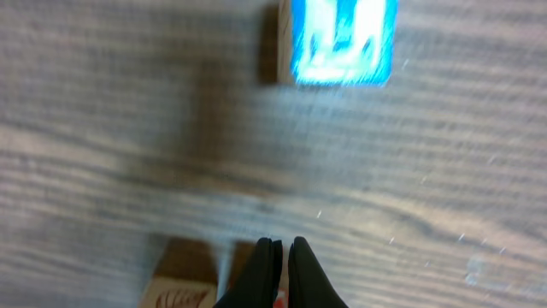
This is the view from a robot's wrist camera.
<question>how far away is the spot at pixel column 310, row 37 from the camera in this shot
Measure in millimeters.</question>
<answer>approx. 76 millimeters</answer>
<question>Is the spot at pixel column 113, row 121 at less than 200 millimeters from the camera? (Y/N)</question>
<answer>Y</answer>
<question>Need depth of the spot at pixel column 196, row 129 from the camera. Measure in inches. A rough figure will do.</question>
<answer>approx. 4 inches</answer>
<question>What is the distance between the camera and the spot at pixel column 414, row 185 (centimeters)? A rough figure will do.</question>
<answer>approx. 12 centimeters</answer>
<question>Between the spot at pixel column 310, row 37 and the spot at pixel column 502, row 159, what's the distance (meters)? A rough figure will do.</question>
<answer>approx. 0.11 meters</answer>
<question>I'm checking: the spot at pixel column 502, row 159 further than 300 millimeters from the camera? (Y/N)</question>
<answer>N</answer>
